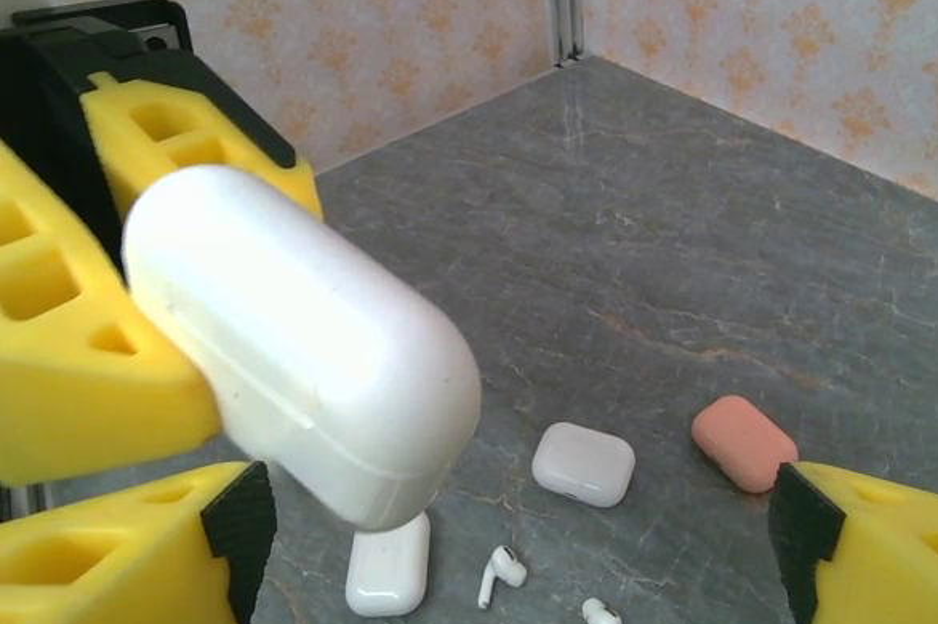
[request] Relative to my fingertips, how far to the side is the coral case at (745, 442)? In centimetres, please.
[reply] Right 13.6 centimeters.
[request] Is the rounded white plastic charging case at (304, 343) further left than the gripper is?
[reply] Yes.
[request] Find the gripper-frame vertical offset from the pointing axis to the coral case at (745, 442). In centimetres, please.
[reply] Down 19.2 centimeters.
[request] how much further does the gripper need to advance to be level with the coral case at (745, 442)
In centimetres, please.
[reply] Approximately 22.0 centimeters.
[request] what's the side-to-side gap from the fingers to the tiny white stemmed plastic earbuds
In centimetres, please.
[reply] Left 1.0 centimeters.
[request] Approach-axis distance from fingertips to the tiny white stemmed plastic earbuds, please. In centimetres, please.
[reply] Approximately 16.5 centimeters.
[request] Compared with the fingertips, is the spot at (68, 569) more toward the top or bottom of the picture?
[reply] Bottom.
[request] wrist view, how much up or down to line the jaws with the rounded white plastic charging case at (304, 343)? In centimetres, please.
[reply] Up 2.8 centimeters.
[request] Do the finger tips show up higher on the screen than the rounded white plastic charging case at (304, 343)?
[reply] No.
